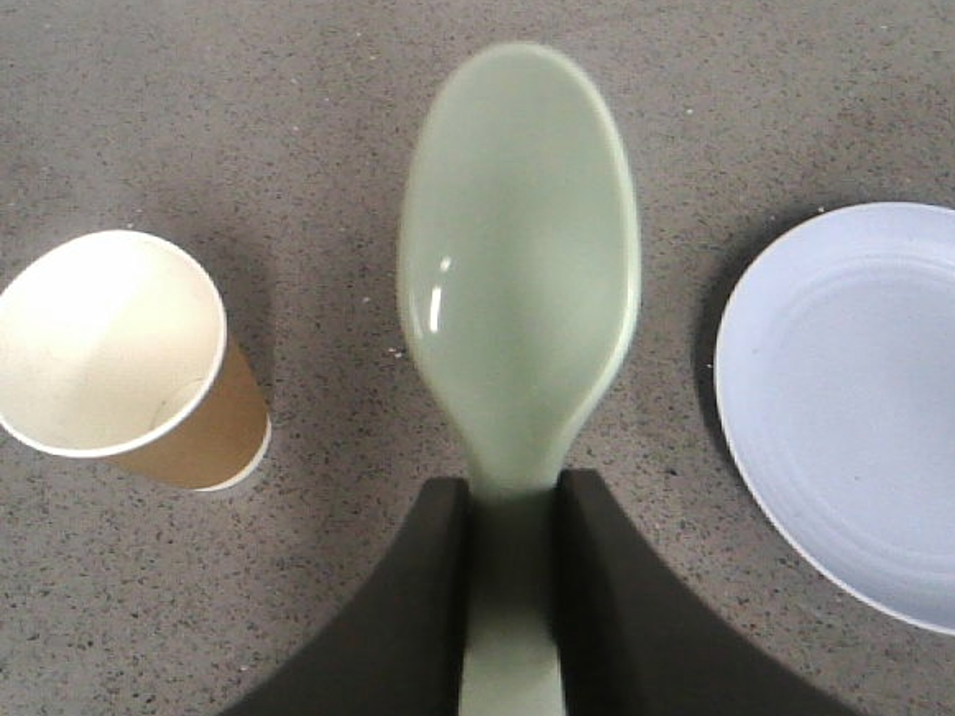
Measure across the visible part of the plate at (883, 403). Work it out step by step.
Real size: about 21.4 cm
Edges: (883, 204), (883, 610)
Size in the image = 610 - 204 = 406 px
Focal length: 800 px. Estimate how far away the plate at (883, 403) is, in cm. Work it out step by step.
Distance = focal length * real size / size in the image = 800 * 21.4 / 406 = 42.2 cm
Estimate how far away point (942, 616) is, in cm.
36.6
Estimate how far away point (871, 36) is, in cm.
53.8
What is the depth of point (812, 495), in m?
0.399
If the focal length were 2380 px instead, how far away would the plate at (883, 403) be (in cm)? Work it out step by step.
Distance = focal length * real size / size in the image = 2380 * 21.4 / 406 = 125.4 cm
